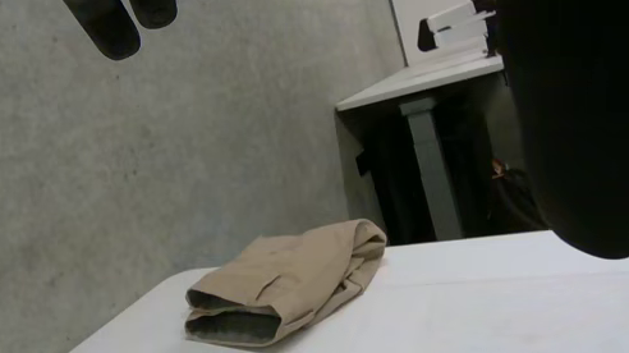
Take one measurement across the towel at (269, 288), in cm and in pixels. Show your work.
Physical size ≈ 28.7 cm
Opposite edges: (186, 329), (383, 234)
Size in pixels = sqrt((383 - 186)^2 + (329 - 234)^2) = 219 px
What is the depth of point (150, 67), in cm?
97.7
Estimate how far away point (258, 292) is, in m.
0.559
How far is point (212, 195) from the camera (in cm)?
107.7
